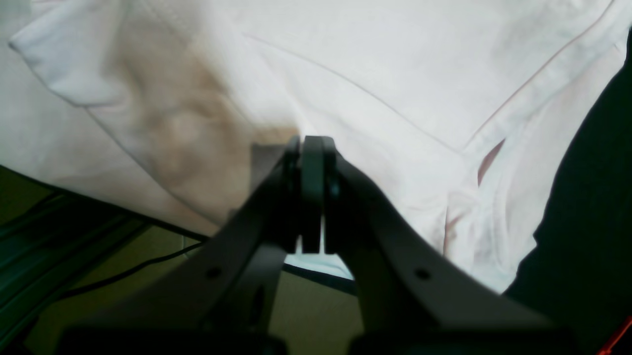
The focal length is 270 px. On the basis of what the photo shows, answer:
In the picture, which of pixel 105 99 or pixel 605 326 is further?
pixel 605 326

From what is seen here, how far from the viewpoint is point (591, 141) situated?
0.156 metres

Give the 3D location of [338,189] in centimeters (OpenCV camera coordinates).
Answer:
(0.7, 0.4, 9.2)

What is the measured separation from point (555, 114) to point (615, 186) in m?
0.070

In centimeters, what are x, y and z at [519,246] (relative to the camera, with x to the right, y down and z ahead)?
(12.8, 4.3, 17.0)

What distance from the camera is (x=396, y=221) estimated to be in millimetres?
74

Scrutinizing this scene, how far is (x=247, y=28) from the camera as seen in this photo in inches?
5.45

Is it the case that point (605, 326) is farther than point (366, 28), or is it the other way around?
point (605, 326)

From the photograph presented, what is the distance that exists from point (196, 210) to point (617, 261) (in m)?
0.284

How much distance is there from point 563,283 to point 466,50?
179 millimetres

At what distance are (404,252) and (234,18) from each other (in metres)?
0.138

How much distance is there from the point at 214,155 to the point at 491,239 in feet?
0.573

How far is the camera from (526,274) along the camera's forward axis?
188mm

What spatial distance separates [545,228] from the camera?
176mm

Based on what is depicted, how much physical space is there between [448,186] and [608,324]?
0.187 metres

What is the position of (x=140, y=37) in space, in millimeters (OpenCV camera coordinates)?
(-89, -71, 135)

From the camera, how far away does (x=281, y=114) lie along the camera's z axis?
146 millimetres

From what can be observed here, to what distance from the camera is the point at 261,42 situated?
0.140 metres

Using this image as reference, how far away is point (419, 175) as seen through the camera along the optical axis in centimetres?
15.5

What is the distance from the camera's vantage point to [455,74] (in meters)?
0.142
